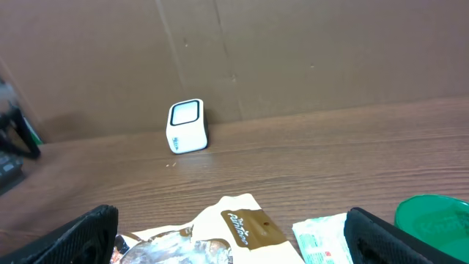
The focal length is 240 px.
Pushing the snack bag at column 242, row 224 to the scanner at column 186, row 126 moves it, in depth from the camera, farther
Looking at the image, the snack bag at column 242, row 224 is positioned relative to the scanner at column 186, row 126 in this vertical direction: down.
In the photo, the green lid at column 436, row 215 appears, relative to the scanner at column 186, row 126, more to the right.
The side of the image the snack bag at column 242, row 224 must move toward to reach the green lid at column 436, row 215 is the right.
